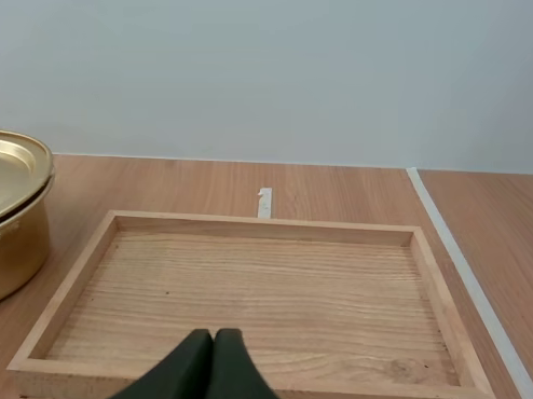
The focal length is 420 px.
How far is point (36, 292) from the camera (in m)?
0.303
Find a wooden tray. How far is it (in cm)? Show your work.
Location: (344, 313)
Edges: (49, 303), (463, 328)
Span in the image = sqrt((463 - 49)^2 + (328 - 303)^2) = 415 px
Physical span ≈ 25.8 cm
Depth = focal length * physical span / span in the image = 420 * 25.8 / 415 = 26.1 cm
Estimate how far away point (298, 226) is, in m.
0.341
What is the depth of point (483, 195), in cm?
43.3
